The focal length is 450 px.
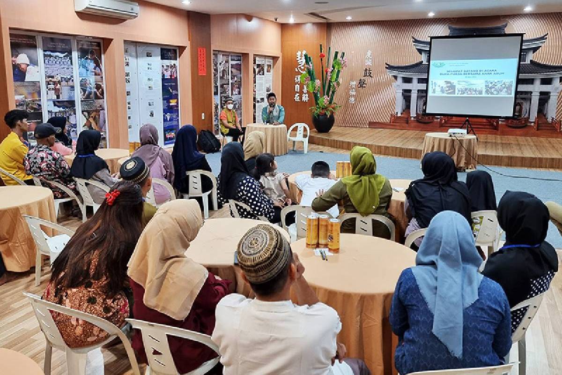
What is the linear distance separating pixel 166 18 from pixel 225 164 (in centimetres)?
615

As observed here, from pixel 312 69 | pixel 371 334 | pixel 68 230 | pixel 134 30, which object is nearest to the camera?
pixel 371 334

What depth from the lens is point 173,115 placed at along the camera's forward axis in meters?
9.77

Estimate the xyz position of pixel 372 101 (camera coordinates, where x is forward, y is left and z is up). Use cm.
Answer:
(1302, -264, 247)

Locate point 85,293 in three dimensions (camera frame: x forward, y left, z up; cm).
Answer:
(216, 93, -51)

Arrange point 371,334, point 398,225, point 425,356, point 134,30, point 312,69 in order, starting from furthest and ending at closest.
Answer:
1. point 312,69
2. point 134,30
3. point 398,225
4. point 371,334
5. point 425,356

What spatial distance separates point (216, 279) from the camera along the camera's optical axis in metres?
2.12

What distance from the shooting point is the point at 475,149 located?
8508mm

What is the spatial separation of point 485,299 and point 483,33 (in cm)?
1173

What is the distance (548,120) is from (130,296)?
39.0 ft

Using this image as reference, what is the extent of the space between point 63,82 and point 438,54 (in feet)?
26.6

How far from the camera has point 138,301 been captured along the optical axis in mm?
1921

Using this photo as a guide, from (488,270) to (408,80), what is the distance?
443 inches

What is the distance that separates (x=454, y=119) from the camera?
1212 cm

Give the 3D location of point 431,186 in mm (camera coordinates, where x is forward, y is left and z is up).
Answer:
(3354, -1113, 5)

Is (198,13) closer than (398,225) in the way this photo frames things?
No

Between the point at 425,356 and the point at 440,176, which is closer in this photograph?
the point at 425,356

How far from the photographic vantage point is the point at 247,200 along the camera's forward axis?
3.88 metres

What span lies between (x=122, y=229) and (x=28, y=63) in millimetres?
5516

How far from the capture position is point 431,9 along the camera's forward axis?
10625mm

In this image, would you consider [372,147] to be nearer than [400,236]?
No

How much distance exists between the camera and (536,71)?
11.2m

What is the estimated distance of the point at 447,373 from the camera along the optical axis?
59.9 inches
